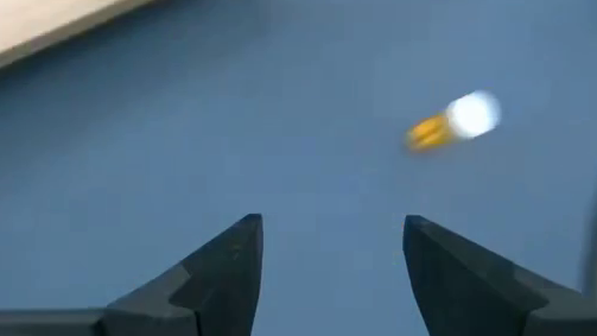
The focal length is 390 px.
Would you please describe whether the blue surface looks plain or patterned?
The blue surface looks plain, with no clear pattern.
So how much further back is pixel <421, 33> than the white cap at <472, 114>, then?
~7.6 centimetres
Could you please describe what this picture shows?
Two dark gripper fingers are open above a blue surface, with a small, blurry orange and white object lying at the upper right and the edge of something pale and tan at the top left.
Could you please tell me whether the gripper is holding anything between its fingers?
No, it's empty.
